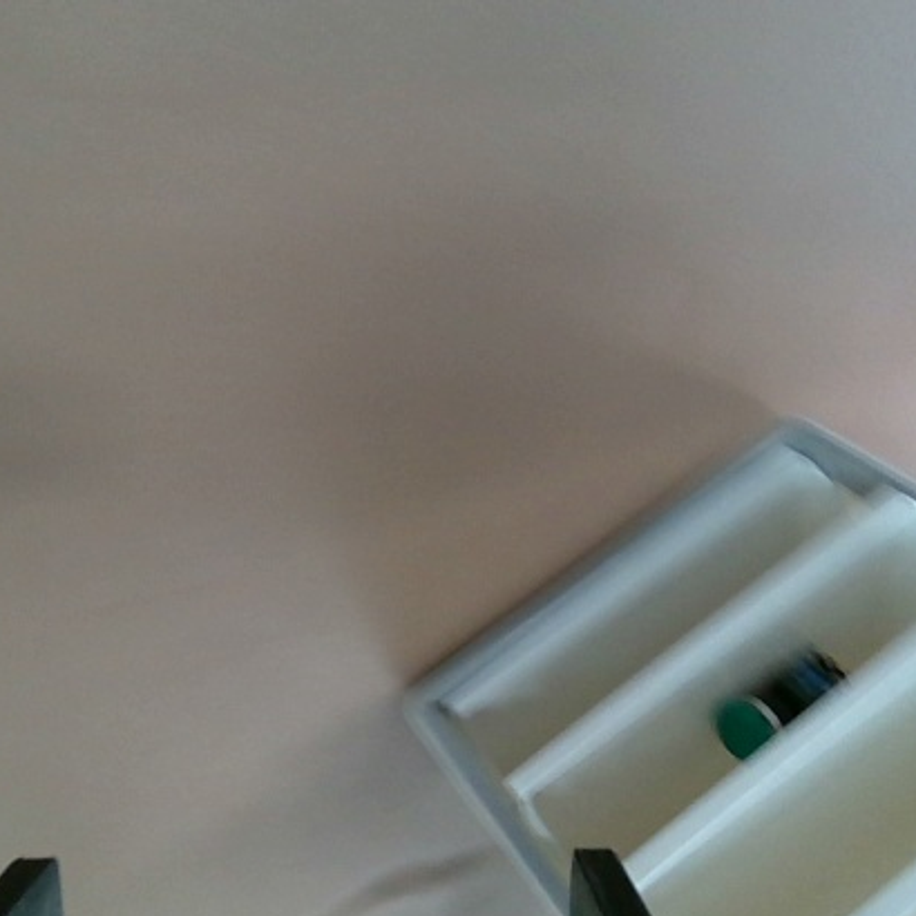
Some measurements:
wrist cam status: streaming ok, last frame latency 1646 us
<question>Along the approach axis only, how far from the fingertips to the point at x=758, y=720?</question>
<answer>0.308 m</answer>
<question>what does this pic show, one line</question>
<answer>A slightly blurry wrist-camera view of a pale divided tray with a small green-ended dark cylinder in it, on a beige surface.</answer>
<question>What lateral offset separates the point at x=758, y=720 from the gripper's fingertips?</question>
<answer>Right: 0.221 m</answer>
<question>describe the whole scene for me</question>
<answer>A pale tray with long parallel compartments sits at the lower right on a plain beige surface. One compartment holds a small dark cylinder with a green end, and the rest of the visible slots look empty. Two dark gripper tips show at the bottom edge, and the image is a bit blurry.</answer>
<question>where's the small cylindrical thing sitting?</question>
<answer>It's lying in one of the slots of the pale divided tray.</answer>
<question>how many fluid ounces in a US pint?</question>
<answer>There are 16 US fluid ounces in a US pint.</answer>
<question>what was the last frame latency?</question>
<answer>1646 us</answer>
